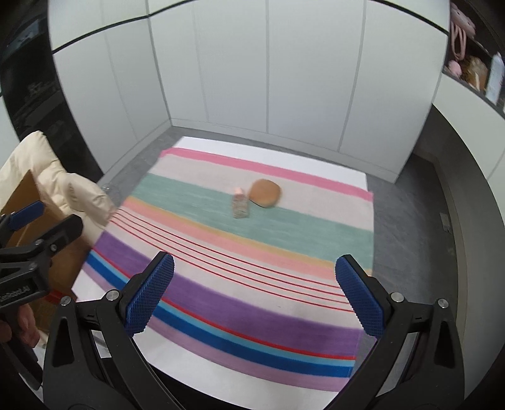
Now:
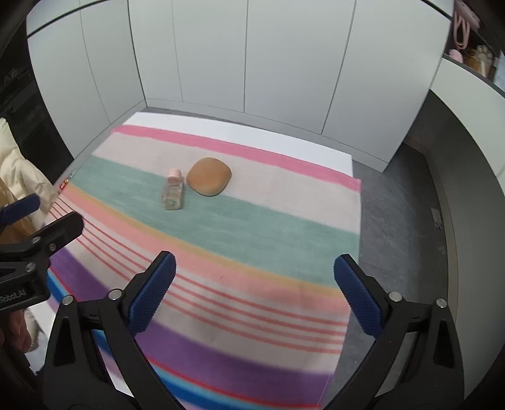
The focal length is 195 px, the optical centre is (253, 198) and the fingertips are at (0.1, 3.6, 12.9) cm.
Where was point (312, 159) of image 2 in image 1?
[337, 178]
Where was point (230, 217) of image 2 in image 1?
[284, 222]
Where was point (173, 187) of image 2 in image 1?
[241, 201]
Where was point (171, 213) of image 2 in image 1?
[239, 221]
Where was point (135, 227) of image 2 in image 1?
[210, 232]
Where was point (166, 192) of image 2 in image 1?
[235, 205]
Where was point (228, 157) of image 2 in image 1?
[277, 178]
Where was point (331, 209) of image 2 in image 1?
[353, 214]
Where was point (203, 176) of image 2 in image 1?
[262, 193]
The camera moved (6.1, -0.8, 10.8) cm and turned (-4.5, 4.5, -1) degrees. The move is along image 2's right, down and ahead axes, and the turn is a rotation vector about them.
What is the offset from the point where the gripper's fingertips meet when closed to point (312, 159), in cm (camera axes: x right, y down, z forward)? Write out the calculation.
In image 1: (337, 178)
Lens distortion: small
Without the rotation = (337, 178) rotated by (4.5, -4.5, 1) degrees = (321, 165)
Shift in x = 321 - 312 = 9 px, too small to triangulate
Estimated depth ≈ 33.0 cm
Right of the camera ≈ 10.5 cm
Down from the camera ≈ -6.9 cm
Offset = (right, down, depth) - fingertips = (10.5, -6.9, 33.0) - (0.1, 3.6, 12.9) = (10.4, -10.5, 20.1) cm
Between the fingers? no
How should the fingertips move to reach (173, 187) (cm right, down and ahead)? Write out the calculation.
In image 1: (241, 201)
Lens distortion: too large to triangulate
Estimated depth ≈ 26.2 cm
Right of the camera ≈ -11.4 cm
Down from the camera ≈ -1.6 cm
Offset = (right, down, depth) - fingertips = (-11.4, -1.6, 26.2) - (0.1, 3.6, 12.9) = (-11.5, -5.2, 13.3) cm
Between the fingers? no
